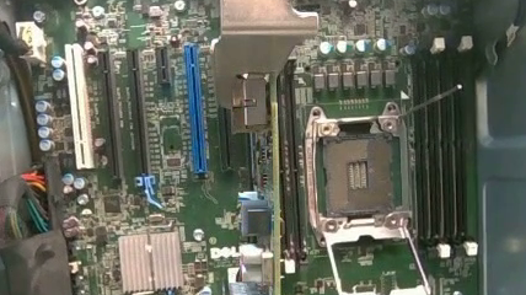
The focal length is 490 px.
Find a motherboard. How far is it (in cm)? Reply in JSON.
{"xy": [164, 188], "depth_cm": 35.6}
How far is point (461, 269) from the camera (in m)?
0.37
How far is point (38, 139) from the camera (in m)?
0.35
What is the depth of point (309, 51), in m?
0.35
